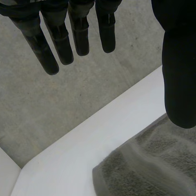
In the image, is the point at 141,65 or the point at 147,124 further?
the point at 141,65

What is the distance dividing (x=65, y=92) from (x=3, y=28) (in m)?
0.312

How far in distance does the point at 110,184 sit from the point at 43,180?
0.246m

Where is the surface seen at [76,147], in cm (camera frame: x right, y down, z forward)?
(-6.6, 15.2, 49.9)

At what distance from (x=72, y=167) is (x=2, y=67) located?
0.442 m

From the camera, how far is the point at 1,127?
622 millimetres

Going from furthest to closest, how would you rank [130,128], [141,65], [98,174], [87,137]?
[141,65]
[87,137]
[130,128]
[98,174]

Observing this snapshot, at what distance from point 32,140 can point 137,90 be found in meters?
0.463

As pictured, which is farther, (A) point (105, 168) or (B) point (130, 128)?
(B) point (130, 128)

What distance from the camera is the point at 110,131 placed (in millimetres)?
458

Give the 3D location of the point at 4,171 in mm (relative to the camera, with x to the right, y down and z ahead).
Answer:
(-306, 243, 542)

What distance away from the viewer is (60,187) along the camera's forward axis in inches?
14.27

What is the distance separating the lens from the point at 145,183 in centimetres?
23.9

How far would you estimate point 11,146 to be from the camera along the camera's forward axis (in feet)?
2.090

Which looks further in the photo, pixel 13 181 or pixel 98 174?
pixel 13 181

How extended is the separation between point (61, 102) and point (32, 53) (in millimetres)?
213

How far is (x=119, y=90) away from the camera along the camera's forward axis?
0.712 m

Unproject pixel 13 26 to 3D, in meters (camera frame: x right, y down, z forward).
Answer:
(-0.300, -0.254, 0.591)

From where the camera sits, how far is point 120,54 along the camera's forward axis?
2.275 ft

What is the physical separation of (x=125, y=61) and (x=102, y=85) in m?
0.148

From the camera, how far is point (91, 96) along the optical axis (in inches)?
27.01

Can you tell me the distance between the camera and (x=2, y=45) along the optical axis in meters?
0.591

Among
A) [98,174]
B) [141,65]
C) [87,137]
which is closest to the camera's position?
[98,174]
